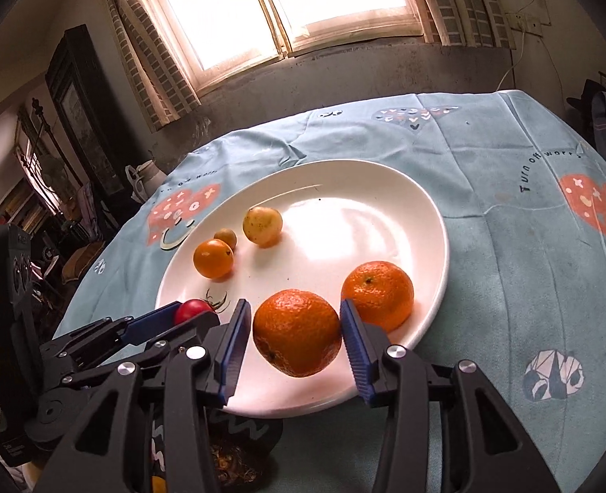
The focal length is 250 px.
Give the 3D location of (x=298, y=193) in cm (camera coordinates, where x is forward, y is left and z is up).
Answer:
(27.3, 0.5, 5.9)

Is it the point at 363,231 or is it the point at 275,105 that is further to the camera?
the point at 275,105

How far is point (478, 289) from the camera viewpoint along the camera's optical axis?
0.136 metres

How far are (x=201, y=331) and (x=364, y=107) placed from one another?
48.6cm

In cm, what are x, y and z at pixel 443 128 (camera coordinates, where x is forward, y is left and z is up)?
(27.5, -19.6, 16.2)

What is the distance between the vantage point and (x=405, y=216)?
191mm

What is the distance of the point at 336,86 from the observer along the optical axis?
0.831 m

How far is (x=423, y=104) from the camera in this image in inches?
14.30

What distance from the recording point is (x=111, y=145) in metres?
1.049

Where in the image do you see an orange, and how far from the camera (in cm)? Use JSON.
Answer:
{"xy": [297, 332], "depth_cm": 9.9}

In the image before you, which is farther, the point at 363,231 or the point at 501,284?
the point at 363,231

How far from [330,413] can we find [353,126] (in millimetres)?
389

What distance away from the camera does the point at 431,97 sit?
0.382m

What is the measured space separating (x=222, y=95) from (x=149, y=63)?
16.58 inches

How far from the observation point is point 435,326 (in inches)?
5.34

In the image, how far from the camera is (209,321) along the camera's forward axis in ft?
0.492

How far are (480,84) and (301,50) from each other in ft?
2.347

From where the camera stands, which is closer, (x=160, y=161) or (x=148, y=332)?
(x=148, y=332)
